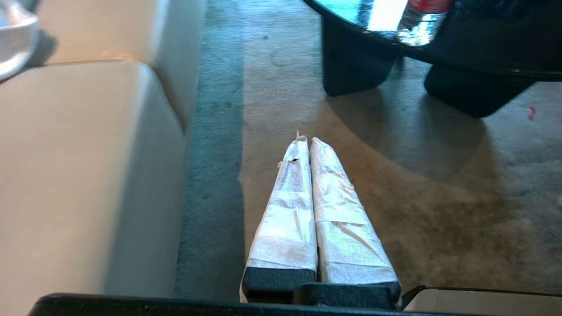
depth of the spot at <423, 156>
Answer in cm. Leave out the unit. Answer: 90.4
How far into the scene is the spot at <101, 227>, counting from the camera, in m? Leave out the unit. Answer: 0.335
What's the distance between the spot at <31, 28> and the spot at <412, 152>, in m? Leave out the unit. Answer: 0.967
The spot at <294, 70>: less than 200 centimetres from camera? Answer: Yes.
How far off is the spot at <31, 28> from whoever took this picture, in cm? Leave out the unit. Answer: 48.1
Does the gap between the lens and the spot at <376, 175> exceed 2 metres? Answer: No.
